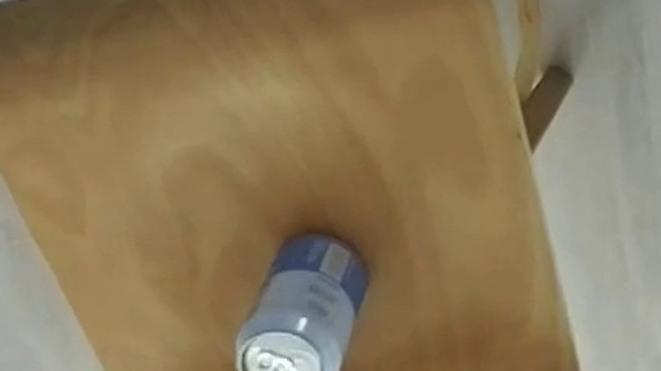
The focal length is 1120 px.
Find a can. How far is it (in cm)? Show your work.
Pixel: (293, 341)
Edge pixels: (258, 300), (347, 344)
Size in pixels = √((347 - 258)² + (344 - 300)²) = 99 px
Real size ≈ 6.4 cm
Depth = focal length × real size / size in pixels = 1120 × 6.4 / 99 = 72.4 cm
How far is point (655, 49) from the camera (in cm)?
139.1
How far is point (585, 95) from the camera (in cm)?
142.7
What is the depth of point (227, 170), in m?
0.767
